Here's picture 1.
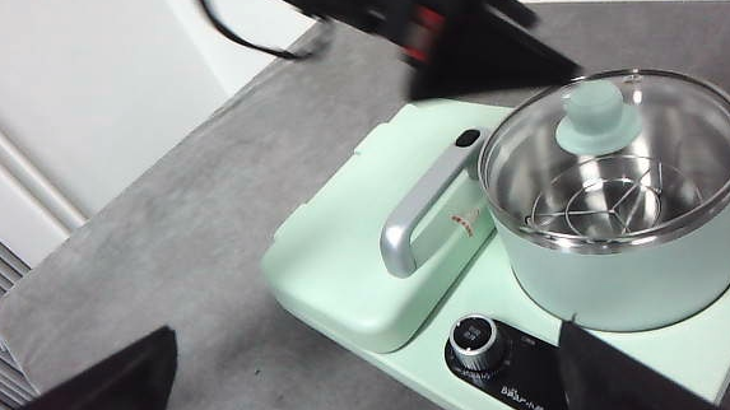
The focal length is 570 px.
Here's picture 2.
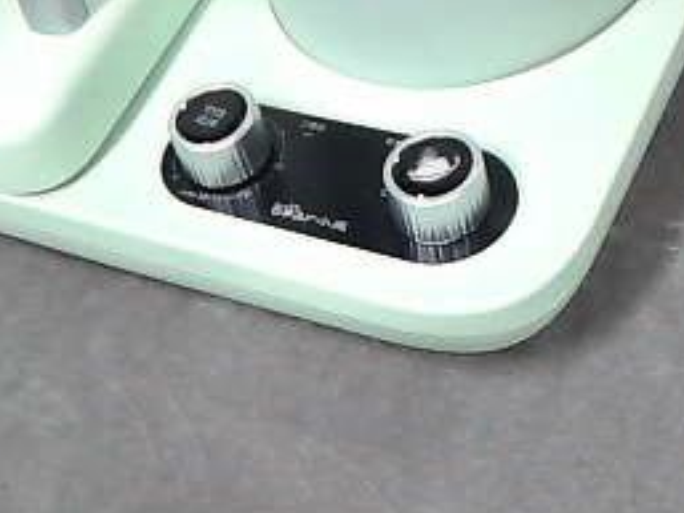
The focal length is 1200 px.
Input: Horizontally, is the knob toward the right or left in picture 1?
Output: right
